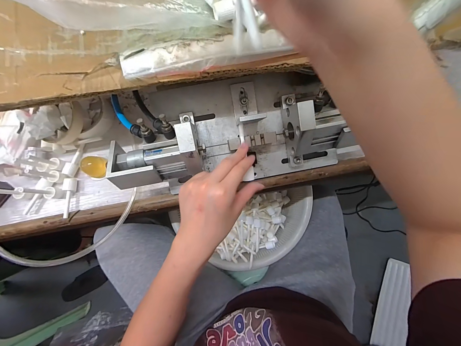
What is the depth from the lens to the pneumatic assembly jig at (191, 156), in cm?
29.0
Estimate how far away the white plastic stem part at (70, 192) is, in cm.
33.5
